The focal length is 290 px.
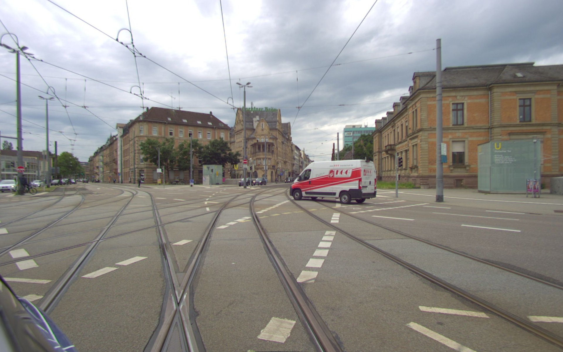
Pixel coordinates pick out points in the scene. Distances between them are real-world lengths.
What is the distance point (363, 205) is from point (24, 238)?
12906mm

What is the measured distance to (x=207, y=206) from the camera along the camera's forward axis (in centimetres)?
1432

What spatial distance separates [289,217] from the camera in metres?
10.3

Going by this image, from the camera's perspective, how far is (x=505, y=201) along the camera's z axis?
54.9ft

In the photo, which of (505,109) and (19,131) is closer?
(19,131)

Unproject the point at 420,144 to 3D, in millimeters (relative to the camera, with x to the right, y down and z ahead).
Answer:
(16313, -3392, 33240)

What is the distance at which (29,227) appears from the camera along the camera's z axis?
887 centimetres

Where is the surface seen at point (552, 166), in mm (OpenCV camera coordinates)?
(28170, -892, 29903)

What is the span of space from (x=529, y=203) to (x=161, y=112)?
3034 inches

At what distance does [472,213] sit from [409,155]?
27917 millimetres

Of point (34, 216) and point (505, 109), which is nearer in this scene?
point (34, 216)

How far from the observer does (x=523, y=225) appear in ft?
29.7

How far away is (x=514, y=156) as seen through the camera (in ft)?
76.2

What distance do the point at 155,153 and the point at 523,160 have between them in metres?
64.3

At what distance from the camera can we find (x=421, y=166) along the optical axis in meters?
33.2

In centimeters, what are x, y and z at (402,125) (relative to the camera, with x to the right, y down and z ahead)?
(1945, -744, 4548)

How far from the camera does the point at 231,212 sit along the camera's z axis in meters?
11.8

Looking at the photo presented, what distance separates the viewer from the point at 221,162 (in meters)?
76.7

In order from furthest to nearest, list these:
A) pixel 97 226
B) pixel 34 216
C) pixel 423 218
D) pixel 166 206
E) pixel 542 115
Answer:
pixel 542 115 → pixel 166 206 → pixel 34 216 → pixel 423 218 → pixel 97 226

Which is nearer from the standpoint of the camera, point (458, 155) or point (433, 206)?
point (433, 206)

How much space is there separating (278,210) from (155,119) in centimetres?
6971

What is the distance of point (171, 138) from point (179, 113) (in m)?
13.6

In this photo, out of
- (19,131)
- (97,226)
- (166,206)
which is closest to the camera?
(97,226)
